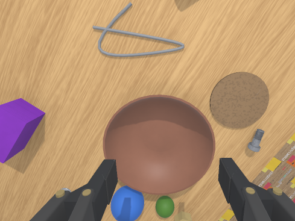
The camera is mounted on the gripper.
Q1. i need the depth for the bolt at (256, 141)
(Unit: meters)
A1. Roughly 0.279m from the viewpoint.

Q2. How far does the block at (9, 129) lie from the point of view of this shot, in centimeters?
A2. Roughly 27.9cm from the viewpoint.

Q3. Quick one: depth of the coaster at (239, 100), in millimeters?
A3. I'd estimate 270mm.

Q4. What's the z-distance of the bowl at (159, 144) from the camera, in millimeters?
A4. Somewhere near 309mm.

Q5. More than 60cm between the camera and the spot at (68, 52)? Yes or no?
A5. No.

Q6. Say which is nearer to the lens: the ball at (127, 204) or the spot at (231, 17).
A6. The nearer one is the spot at (231, 17).

